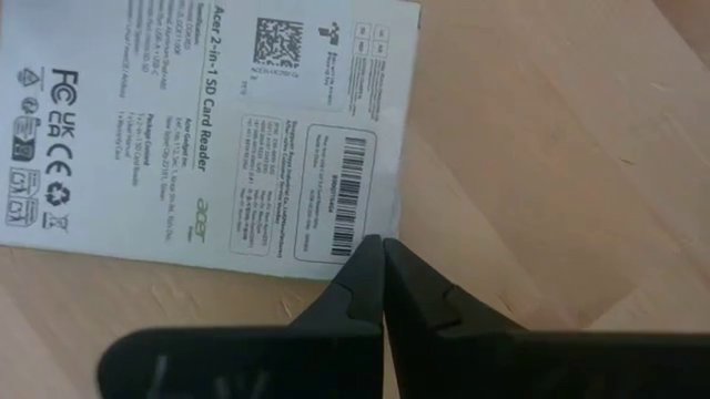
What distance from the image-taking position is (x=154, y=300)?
11.7 centimetres

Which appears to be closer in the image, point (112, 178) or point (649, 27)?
point (112, 178)

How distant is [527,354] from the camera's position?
3.5 cm

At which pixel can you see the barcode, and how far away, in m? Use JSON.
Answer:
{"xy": [346, 211], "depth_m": 0.101}

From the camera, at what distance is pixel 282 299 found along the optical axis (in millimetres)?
117

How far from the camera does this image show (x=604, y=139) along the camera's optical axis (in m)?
0.12

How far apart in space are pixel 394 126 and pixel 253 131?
0.04m

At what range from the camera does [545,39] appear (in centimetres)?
12.0

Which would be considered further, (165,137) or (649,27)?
(649,27)

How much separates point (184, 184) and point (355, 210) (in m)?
0.05

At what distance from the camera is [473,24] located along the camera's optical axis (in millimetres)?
120

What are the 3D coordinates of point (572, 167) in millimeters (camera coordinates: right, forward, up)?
(72, 117, 10)

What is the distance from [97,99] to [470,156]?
0.362 feet

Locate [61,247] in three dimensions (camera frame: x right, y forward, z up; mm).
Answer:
(-82, 101, -14)

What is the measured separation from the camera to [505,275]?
0.12m

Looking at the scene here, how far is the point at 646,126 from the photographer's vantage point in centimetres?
11.8

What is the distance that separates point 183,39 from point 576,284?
0.14m
